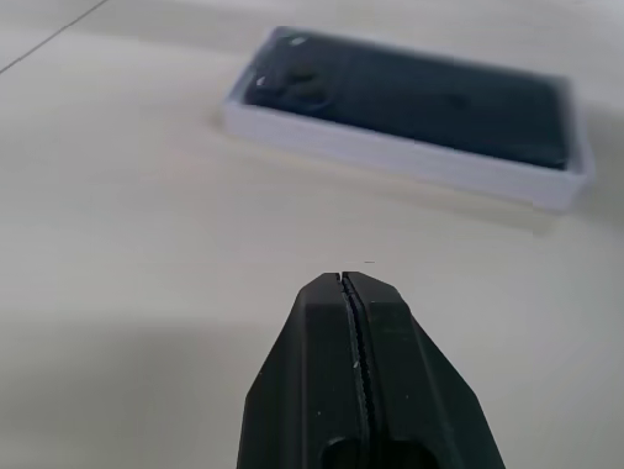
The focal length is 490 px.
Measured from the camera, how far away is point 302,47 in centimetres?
26.5

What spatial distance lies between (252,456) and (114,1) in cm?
35.1

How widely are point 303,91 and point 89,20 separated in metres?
0.172

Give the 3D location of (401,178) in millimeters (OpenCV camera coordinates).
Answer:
(42, -26, 230)

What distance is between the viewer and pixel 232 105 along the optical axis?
0.746 ft

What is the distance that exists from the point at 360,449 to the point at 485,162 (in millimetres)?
183

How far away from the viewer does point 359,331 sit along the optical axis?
7.2 centimetres

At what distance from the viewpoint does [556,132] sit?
9.24 inches

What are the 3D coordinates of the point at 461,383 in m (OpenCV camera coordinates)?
(0.020, 0.020, 0.067)

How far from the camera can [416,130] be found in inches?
8.80

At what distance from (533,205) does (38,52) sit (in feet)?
0.939

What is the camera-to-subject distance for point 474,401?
6.5 centimetres

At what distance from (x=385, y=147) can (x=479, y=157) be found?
0.041 m

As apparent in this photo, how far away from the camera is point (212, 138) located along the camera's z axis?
0.784ft

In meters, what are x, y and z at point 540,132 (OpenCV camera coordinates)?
(0.108, -0.048, 0.233)

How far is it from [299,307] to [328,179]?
5.92 inches

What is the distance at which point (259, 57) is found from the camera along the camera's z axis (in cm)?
25.6

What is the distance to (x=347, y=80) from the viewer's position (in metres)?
0.246
